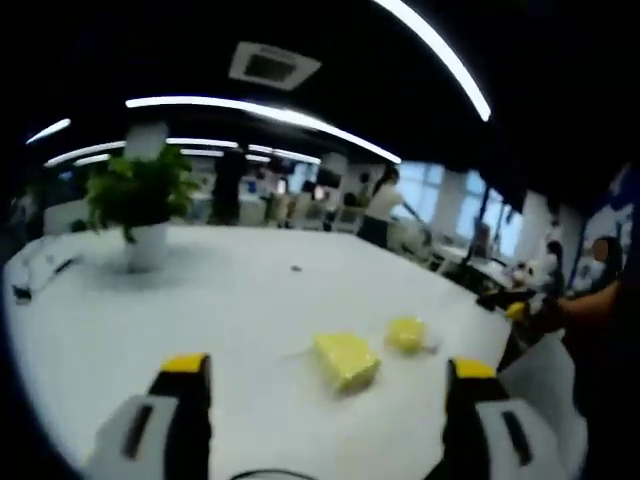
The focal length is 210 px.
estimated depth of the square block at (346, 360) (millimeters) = 267
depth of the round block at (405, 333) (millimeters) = 380
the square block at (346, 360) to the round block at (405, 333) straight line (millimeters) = 171
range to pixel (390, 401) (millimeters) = 242
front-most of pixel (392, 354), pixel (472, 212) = pixel (392, 354)
